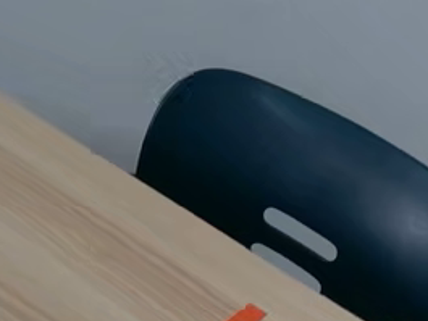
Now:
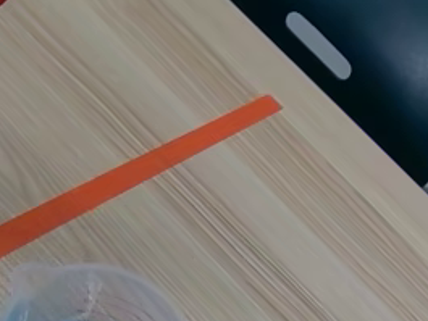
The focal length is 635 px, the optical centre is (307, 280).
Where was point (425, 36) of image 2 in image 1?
[400, 206]
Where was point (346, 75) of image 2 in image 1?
[333, 256]
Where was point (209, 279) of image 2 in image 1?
out of view
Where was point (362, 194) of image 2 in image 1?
out of view
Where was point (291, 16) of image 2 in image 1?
[268, 212]
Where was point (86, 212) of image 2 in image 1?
out of view
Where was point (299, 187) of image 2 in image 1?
out of view
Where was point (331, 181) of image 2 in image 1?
out of view
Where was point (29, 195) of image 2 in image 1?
out of view
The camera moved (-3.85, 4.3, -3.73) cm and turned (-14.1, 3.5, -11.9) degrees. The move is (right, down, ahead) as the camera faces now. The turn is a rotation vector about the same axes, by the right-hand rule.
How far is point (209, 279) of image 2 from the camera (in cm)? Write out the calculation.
In image 1: out of view, so can't triangulate
Depth by eye ≈ 46.0 cm
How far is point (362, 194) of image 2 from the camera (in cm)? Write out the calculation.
In image 1: out of view, so can't triangulate
Depth by eye ≈ 58.6 cm
